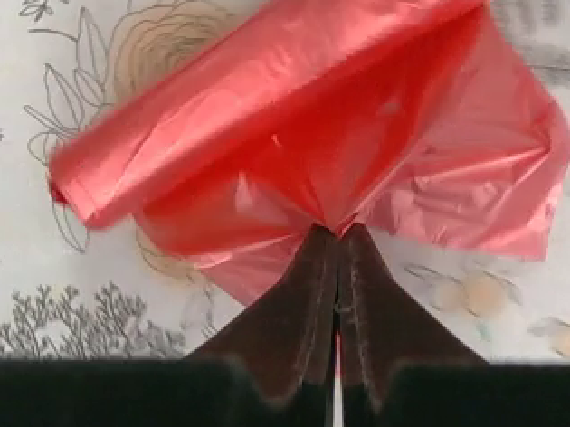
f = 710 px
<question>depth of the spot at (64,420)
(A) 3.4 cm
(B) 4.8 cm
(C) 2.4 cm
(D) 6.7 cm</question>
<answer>A</answer>
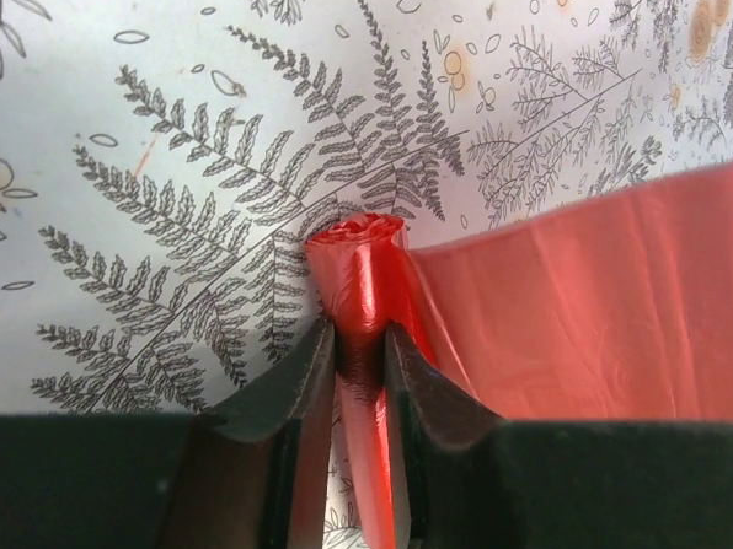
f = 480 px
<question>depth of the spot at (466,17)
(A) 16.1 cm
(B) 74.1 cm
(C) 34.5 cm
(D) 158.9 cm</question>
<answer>A</answer>
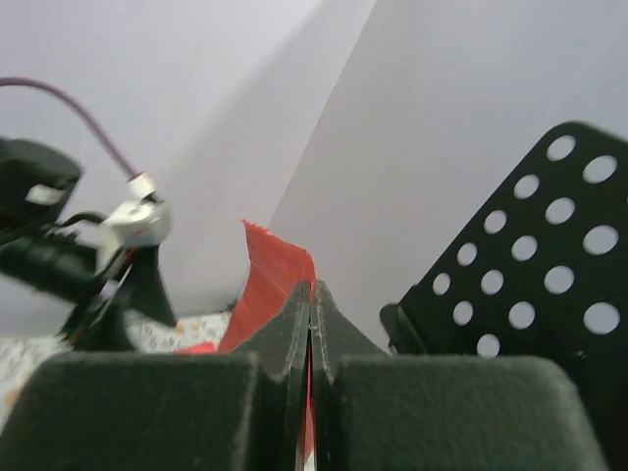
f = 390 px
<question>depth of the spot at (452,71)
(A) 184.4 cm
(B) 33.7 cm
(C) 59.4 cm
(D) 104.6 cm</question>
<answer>C</answer>
